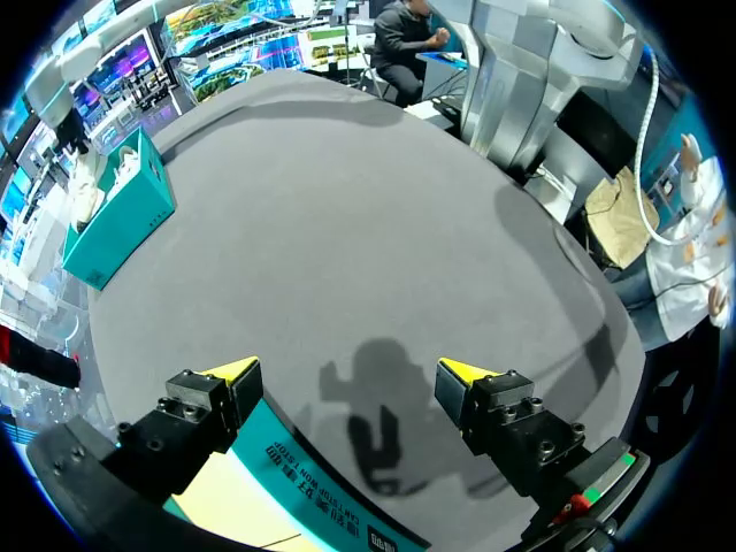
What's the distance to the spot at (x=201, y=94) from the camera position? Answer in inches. About 46.4 inches
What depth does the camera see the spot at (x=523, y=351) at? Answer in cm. About 29.3 centimetres
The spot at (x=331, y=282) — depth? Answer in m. About 0.341 metres
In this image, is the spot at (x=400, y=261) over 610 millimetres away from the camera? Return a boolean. False
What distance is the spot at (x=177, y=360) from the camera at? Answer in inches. About 11.3 inches
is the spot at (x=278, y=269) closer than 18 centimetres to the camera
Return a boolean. False
